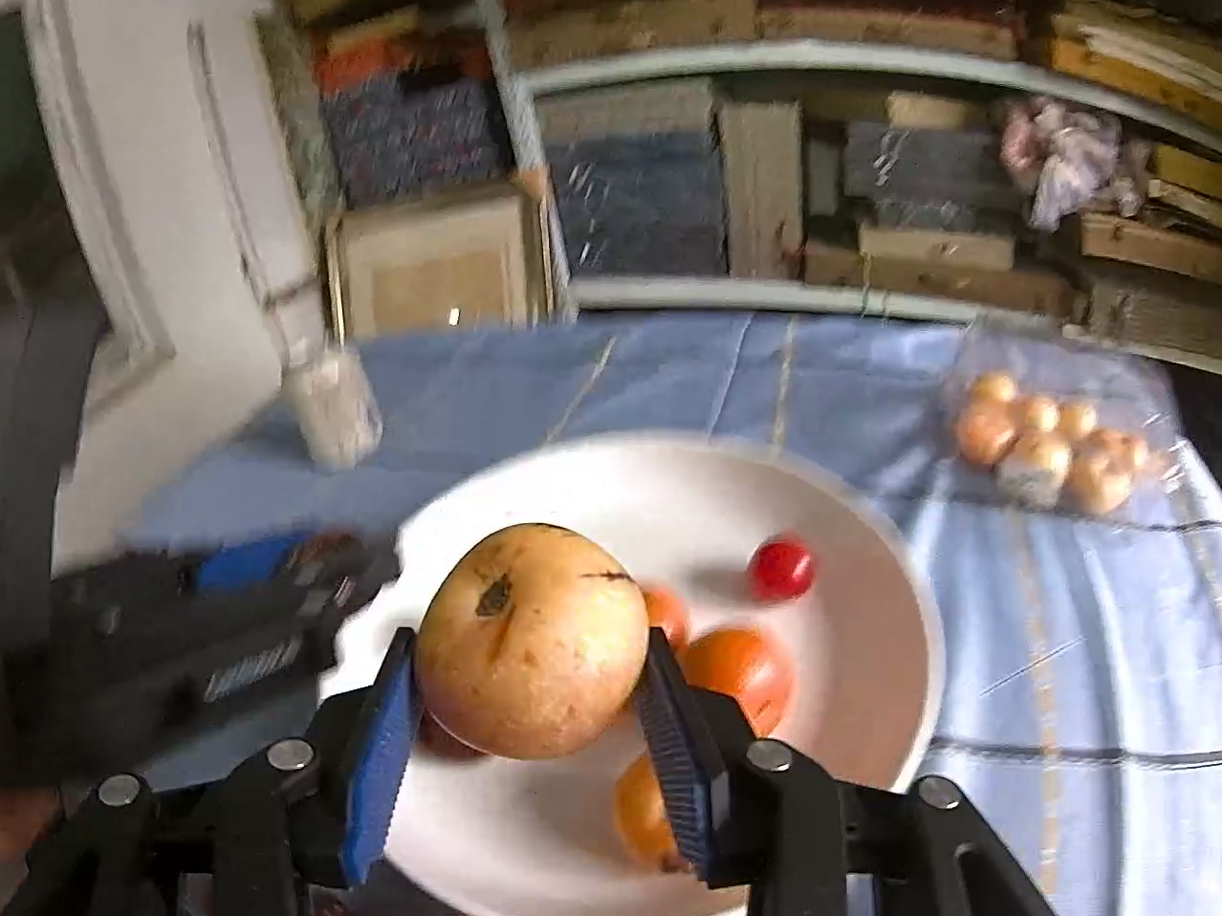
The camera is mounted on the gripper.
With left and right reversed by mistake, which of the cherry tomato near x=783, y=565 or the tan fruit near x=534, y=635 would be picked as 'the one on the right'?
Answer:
the tan fruit
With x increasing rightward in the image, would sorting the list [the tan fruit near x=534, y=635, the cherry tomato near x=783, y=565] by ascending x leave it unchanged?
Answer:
yes
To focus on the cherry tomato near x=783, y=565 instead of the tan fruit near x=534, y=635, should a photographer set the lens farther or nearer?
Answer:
farther
